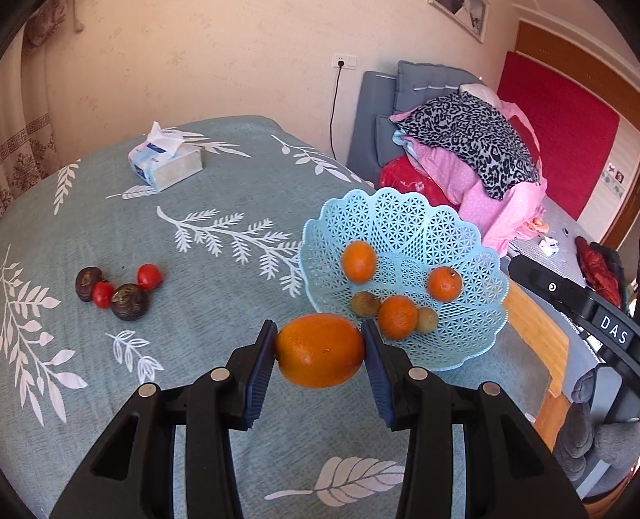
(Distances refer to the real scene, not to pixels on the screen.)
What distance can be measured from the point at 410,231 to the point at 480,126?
49.64 inches

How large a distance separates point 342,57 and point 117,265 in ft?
4.894

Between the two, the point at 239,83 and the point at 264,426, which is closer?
the point at 264,426

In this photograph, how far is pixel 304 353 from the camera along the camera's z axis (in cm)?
9.6

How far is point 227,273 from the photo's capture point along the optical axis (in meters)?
0.248

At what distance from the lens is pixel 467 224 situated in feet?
0.856

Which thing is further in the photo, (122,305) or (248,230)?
(248,230)

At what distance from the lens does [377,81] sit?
1.239 metres

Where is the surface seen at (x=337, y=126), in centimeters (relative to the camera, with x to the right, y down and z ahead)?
(10.9, -83.8, 144.1)

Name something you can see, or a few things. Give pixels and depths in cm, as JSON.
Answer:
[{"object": "blue-green cloth", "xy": [223, 220], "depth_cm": 30.0}, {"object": "pale blue lattice basket", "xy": [408, 220], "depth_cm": 29.7}, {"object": "tissue box", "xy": [165, 165], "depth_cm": 30.7}, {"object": "large orange", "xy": [319, 351], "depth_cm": 9.6}]

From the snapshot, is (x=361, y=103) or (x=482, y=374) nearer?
(x=482, y=374)

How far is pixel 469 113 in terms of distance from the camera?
1.116 m

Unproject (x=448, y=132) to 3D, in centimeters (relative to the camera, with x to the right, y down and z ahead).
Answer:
(71.5, -70.8, 114.3)

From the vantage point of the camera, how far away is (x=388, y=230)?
0.979ft

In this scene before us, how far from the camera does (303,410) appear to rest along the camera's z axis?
166 mm

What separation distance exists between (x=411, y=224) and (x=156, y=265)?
0.996 ft

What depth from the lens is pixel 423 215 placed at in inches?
11.48

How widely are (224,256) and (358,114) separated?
1520mm
